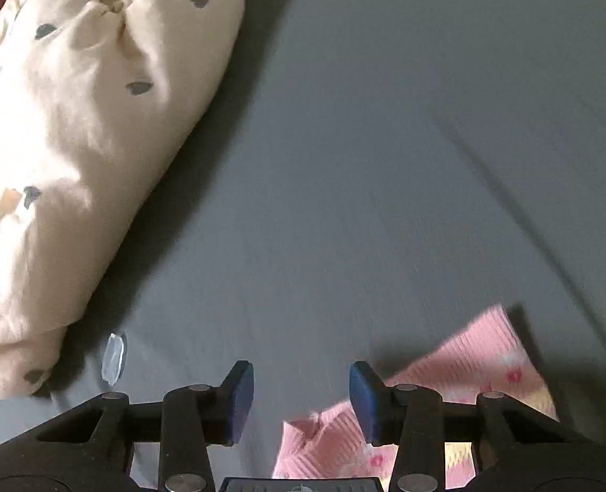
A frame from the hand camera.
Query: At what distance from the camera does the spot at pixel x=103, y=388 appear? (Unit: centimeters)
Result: Approximately 31 centimeters.
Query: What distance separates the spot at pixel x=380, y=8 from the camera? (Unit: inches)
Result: Close to 15 inches.
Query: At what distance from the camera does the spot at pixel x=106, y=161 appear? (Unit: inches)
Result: Roughly 12 inches.
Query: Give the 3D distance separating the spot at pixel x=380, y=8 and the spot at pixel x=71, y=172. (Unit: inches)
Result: Roughly 14 inches in a straight line.
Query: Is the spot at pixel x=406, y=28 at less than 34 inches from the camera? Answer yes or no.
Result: Yes.
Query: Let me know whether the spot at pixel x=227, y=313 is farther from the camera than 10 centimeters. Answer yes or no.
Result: Yes.
